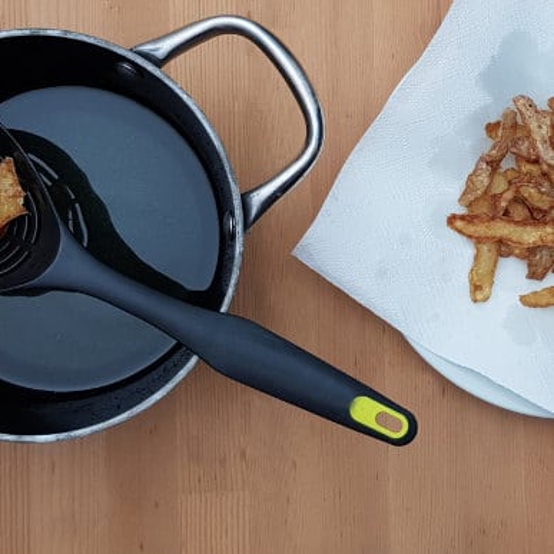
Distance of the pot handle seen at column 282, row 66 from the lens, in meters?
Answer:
0.738 meters, roughly.
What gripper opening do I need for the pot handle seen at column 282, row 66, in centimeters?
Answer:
About 9.0 centimeters, judging by the image.
